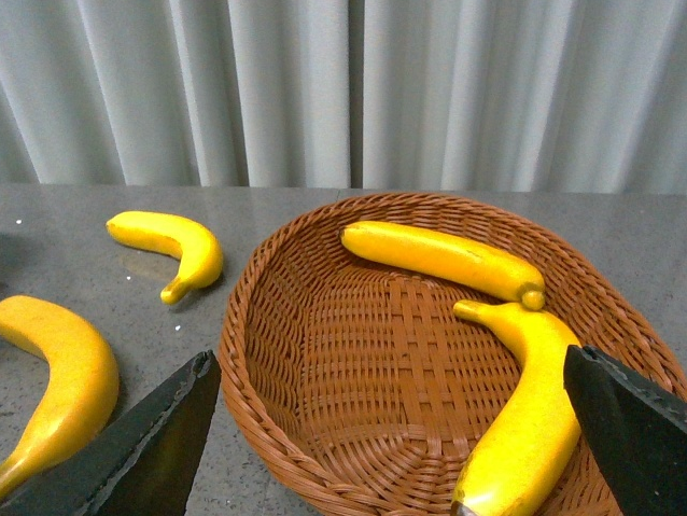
- Give me the depth of the surface at (621, 392). [cm] Leave out the unit.
= 8.1
- Which one's further back, the surface at (282, 273) or the surface at (420, 92)?
= surface at (420, 92)
- the depth at the surface at (199, 205)? [cm] Leave out the unit.
= 59.7
- Depth of the surface at (253, 491) from the viewer? [cm] Leave out the unit.
= 23.5
- Tell me the distance between the camera and the surface at (554, 129). [cm] Leave out the unit.
= 60.4
- Give me the depth of the surface at (233, 245). [cm] Leave out the unit.
= 49.1
- Could you work out the distance between the surface at (282, 273) and the surface at (253, 491)? [cm] Leave out the unit.
= 16.5
